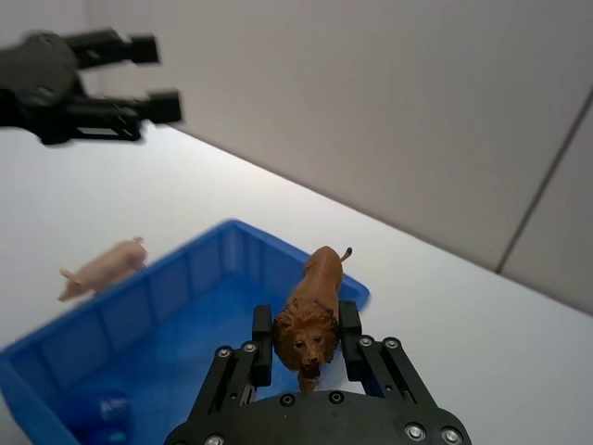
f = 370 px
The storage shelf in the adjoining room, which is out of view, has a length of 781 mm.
(1) What's the range from the camera to the lion @ (310, 311) (centimetres)?
Solution: Approximately 16.2 cm
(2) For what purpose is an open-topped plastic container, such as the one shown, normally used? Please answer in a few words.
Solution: Storing or holding items
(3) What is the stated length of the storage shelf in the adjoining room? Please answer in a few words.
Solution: 781 mm
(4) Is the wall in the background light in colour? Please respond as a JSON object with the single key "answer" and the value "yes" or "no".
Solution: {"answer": "yes"}
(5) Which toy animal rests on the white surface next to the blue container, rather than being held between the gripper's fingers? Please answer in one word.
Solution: Pig
(6) distance from camera to the box @ (149, 287) (centimetres)?
Solution: Approximately 33.1 cm
